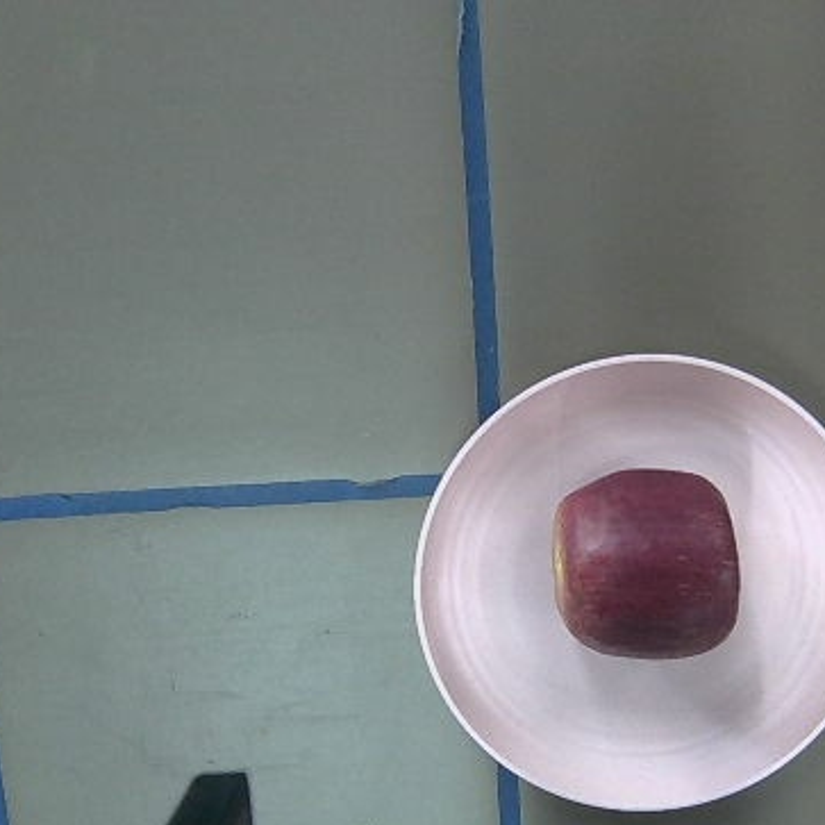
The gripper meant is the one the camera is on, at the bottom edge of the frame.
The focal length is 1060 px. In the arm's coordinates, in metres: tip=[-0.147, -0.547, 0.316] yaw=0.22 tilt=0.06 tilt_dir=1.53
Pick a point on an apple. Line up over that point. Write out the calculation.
Apple: at (644, 551)
Where the gripper would land: (525, 526)
Offset right in the image ≈ 0.042 m
Offset up in the image ≈ 0.001 m
Image right, in the arm's axes = (cos(yaw), sin(yaw)) = (cos(0.22), sin(0.22)) = (0.976, 0.218)
Image up, in the arm's axes = (-sin(yaw), cos(yaw)) = (-0.218, 0.976)
Move = offset right × image right + offset up × image up = 0.042 × (0.976, 0.218) + 0.001 × (-0.218, 0.976) = (0.041, 0.010) m
Goal = tip + move = (-0.147, -0.547) + (0.041, 0.010) = (-0.106, -0.537) m
Distance to move = √(0.041² + 0.010²) = 0.042 m
Lined up before moving (within 0.02 m)? 0.042 ≥ 0.02, so no
